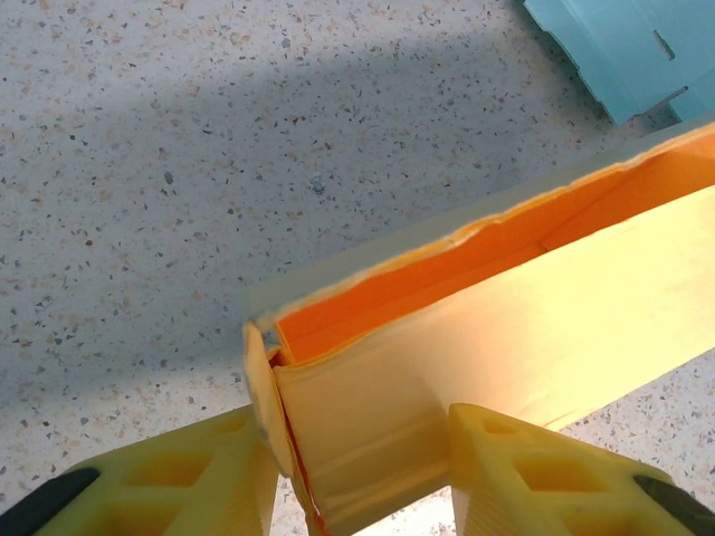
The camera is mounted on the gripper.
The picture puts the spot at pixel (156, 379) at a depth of 17.3 centimetres.
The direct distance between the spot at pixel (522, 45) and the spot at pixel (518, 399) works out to 21.1 centimetres.
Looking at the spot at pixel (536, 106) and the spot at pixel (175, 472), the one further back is the spot at pixel (536, 106).
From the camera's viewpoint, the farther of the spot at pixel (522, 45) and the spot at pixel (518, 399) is the spot at pixel (522, 45).
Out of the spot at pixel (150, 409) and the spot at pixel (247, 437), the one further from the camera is the spot at pixel (150, 409).
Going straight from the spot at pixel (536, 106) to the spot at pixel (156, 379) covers 22.7 centimetres.
